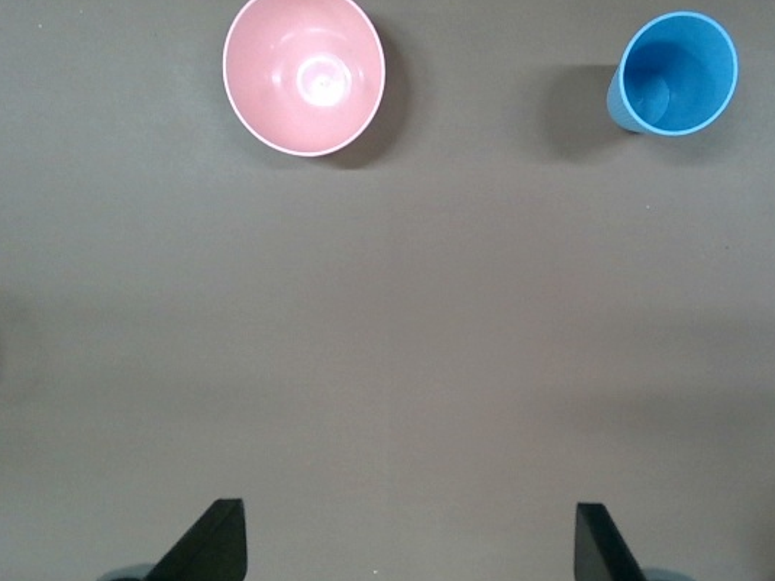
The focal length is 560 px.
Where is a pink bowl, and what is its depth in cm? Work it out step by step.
Pixel: (302, 48)
Opposite edges: (223, 68), (384, 68)
Span in pixels = 384 − 223 = 161 px
Real span ≈ 13.4 cm
Depth = focal length × real span / span in pixels = 560 × 13.4 / 161 = 46.6 cm
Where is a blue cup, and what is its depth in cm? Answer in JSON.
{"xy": [675, 77], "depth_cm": 47.2}
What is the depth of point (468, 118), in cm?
51.0
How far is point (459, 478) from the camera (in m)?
0.580
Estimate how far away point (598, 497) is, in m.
0.575
